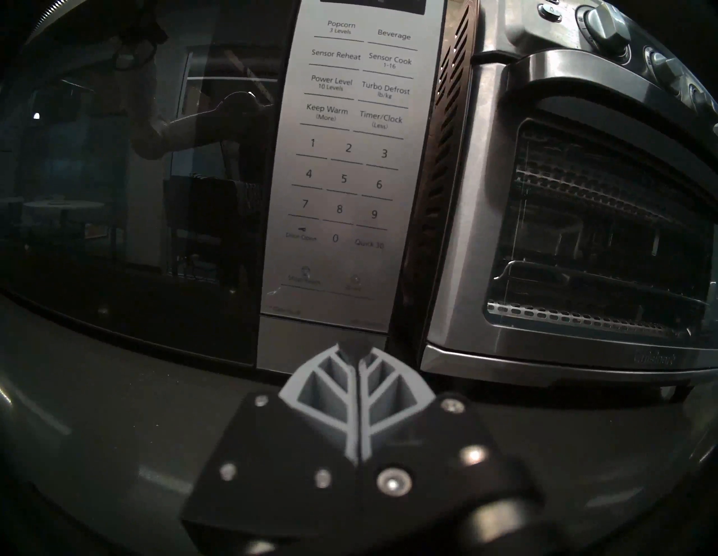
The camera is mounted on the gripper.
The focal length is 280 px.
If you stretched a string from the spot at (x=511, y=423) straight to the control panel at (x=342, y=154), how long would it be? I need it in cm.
About 22.4cm.
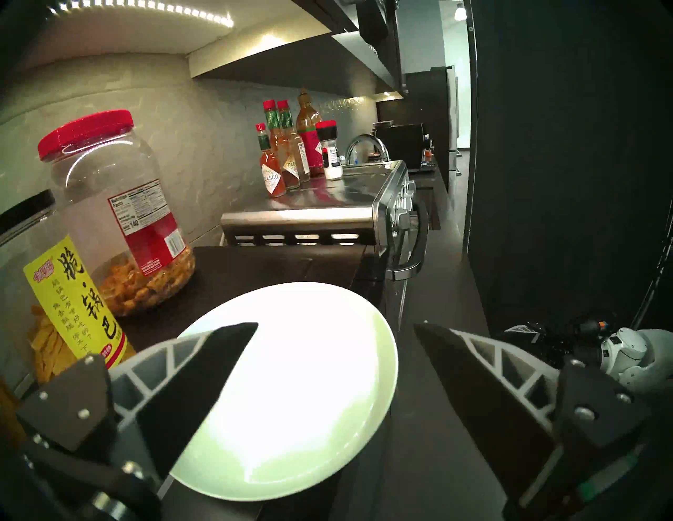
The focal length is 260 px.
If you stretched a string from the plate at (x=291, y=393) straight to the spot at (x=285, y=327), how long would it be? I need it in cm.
About 6.3cm.
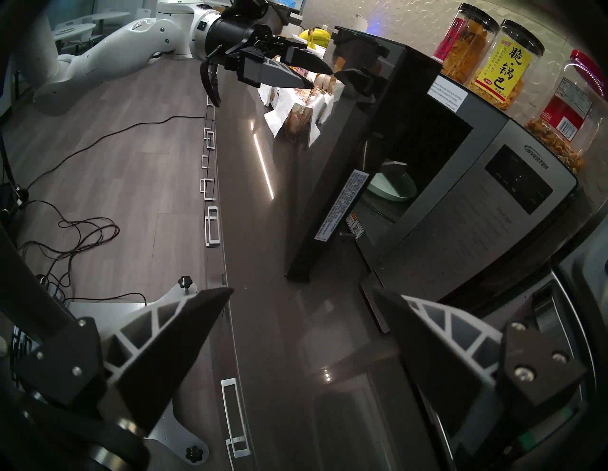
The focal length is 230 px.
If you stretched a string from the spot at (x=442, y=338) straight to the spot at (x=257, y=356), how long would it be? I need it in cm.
About 24.8cm.
